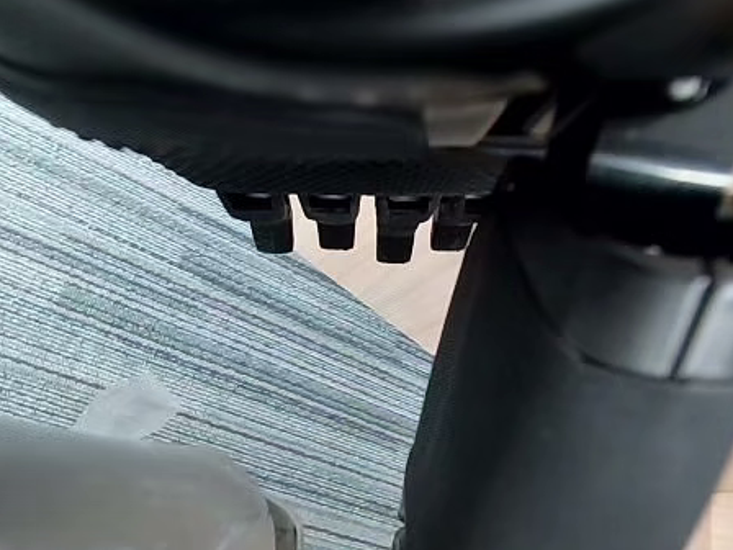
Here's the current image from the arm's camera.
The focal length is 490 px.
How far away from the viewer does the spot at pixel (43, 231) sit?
0.458 m
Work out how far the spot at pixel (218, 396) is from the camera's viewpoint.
0.475 m
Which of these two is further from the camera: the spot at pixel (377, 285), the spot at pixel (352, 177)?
the spot at pixel (377, 285)
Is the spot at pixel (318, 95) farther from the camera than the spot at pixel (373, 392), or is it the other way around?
the spot at pixel (373, 392)
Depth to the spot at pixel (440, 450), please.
0.062 m
